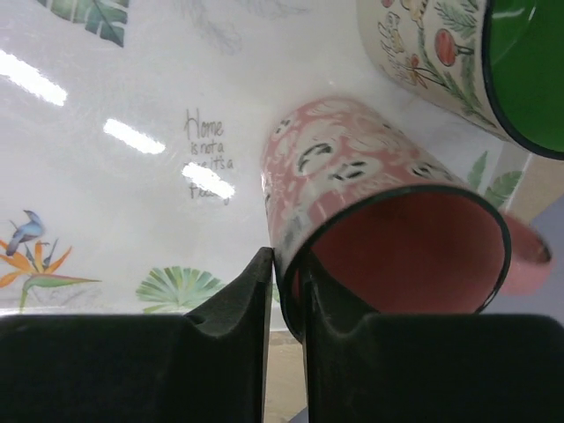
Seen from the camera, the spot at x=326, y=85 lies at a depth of 20.0 cm.
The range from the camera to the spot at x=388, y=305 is 15.1 cm.
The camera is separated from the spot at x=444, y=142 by 22.9 cm.
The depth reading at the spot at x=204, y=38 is 18.0 cm.
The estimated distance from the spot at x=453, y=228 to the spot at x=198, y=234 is 16.4 cm.
